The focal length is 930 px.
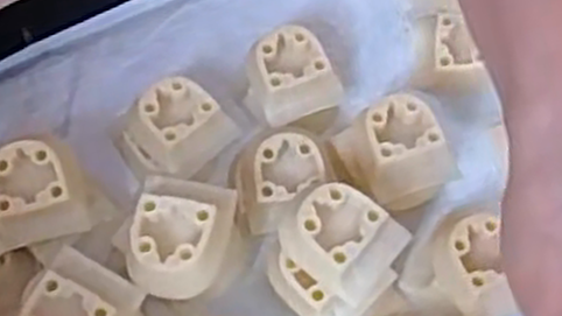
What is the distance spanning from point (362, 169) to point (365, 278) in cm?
5.6

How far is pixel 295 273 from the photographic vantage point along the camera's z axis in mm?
368

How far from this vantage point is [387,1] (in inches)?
18.09

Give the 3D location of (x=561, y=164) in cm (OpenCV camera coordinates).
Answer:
(7.9, 0.2, 25.9)

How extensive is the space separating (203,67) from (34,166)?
10.1 cm

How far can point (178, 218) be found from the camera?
367 mm

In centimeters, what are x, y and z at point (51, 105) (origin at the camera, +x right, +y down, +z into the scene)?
(-10.9, -2.5, 45.1)

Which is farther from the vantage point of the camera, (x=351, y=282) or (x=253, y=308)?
(x=253, y=308)

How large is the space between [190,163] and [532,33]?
7.55 inches

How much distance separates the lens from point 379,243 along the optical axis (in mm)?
365

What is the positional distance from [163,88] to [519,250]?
0.660ft

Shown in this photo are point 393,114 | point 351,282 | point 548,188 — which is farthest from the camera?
point 393,114

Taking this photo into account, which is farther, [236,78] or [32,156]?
[236,78]

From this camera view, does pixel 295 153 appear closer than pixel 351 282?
No

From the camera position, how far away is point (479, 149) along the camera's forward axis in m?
0.431

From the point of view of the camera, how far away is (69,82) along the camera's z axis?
0.455 meters

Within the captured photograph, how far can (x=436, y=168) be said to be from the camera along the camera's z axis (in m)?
0.395

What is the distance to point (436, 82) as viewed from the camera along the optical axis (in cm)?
43.8

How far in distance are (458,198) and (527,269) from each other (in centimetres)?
16.2

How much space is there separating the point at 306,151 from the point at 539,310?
16.0 centimetres

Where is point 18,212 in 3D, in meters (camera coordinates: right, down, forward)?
(-0.106, 0.022, 0.385)

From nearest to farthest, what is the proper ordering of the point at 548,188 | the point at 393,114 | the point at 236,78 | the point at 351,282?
1. the point at 548,188
2. the point at 351,282
3. the point at 393,114
4. the point at 236,78

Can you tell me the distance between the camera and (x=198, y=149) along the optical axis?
41.5 cm
